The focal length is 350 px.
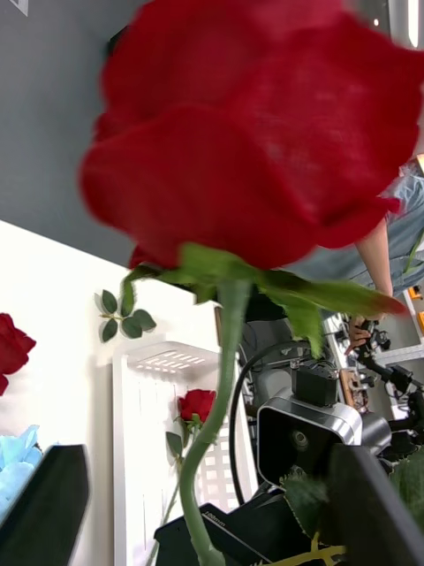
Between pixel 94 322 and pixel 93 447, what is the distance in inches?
7.60

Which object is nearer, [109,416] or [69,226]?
[109,416]

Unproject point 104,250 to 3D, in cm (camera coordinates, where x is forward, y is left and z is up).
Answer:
(180.2, 54.9, 17.0)

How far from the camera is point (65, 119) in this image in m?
1.858

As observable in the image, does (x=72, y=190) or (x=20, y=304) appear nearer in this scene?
(x=20, y=304)

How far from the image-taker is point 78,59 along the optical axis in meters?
2.126

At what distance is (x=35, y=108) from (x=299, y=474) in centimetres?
201.4

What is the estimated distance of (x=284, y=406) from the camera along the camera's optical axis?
0.543 ft

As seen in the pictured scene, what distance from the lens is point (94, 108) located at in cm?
212.6

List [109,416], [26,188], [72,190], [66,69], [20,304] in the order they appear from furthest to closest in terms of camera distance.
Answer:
[66,69]
[72,190]
[26,188]
[109,416]
[20,304]

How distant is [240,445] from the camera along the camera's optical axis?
679 millimetres

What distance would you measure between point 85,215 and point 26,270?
135.2cm

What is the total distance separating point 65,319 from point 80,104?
1.922 metres

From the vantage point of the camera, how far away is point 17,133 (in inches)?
60.58

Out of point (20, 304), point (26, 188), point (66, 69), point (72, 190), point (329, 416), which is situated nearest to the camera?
point (329, 416)

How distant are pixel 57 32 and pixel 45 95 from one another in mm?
571

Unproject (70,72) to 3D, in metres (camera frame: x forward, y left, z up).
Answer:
(2.018, 0.824, 1.245)

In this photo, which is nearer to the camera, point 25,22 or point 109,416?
point 109,416

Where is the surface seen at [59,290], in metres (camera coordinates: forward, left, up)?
(0.541, 0.236, -0.011)

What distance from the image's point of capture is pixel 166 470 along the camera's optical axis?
1.988 feet

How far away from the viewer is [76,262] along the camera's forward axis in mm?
589

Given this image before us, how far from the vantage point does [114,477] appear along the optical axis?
495mm

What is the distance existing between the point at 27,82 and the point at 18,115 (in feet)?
0.808
